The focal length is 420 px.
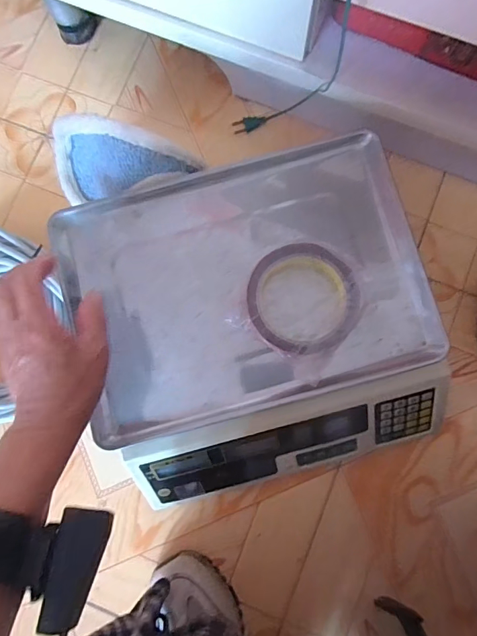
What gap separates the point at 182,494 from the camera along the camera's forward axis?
0.462 metres

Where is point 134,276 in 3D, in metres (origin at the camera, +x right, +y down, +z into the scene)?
(-0.102, -0.040, 0.412)

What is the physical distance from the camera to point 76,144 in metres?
0.456

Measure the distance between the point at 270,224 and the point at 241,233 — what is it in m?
0.030

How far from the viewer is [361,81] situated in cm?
44.6

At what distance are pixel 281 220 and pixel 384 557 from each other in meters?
0.394

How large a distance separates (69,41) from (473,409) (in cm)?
69.1

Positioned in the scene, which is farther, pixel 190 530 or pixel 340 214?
pixel 190 530

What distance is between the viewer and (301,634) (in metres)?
0.477

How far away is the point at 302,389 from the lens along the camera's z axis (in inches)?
15.50

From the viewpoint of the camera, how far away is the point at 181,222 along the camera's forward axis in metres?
0.418

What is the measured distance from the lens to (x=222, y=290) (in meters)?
0.407

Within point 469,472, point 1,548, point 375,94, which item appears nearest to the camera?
point 1,548

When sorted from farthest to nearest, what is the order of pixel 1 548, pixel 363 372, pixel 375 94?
1. pixel 375 94
2. pixel 363 372
3. pixel 1 548

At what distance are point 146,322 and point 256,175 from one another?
18.1cm

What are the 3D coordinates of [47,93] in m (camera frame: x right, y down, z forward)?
(-0.252, -0.296, 0.556)

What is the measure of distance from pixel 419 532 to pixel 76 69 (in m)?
0.720

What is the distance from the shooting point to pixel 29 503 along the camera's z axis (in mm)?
278

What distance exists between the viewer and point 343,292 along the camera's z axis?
0.384m

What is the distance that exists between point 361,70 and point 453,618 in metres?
0.600

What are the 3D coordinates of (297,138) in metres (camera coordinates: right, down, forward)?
(0.076, -0.228, 0.535)

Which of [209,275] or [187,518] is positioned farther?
[187,518]
